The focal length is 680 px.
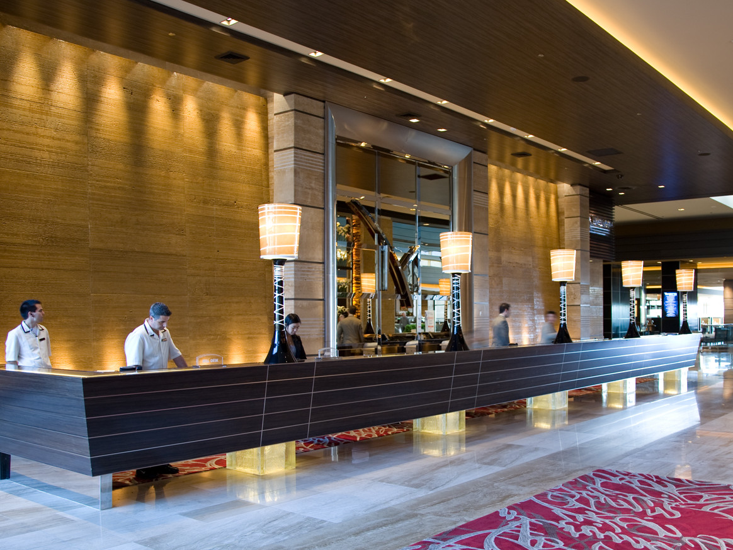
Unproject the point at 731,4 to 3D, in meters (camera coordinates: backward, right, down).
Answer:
(-7.11, 3.80, -2.81)

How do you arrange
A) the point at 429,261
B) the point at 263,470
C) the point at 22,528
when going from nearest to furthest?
the point at 22,528 < the point at 263,470 < the point at 429,261

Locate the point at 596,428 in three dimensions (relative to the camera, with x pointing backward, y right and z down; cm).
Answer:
(-797, 270, 179)

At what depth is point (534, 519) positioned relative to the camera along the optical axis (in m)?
4.28

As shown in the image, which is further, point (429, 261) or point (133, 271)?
point (429, 261)

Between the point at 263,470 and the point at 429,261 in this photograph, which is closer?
the point at 263,470

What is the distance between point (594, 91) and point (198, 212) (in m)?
5.52

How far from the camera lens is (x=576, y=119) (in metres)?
10.3

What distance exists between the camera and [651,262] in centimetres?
2680

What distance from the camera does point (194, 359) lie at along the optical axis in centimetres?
882

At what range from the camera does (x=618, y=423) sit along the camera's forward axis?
326 inches

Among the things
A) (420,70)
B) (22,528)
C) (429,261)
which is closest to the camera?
(22,528)

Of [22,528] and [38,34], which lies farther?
[38,34]

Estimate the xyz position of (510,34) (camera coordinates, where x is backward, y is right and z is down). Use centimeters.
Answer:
(-718, 152, -255)

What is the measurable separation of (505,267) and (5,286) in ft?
34.6

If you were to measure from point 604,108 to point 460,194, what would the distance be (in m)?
3.08

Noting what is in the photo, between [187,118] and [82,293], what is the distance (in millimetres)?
2766

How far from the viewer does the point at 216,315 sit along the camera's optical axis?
9188 mm

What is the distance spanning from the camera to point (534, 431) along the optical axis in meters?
7.69

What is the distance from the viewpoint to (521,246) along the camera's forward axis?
1557cm

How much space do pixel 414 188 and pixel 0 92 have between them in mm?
6333

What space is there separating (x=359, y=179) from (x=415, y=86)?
1.86m

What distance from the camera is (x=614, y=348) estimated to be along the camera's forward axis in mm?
10641
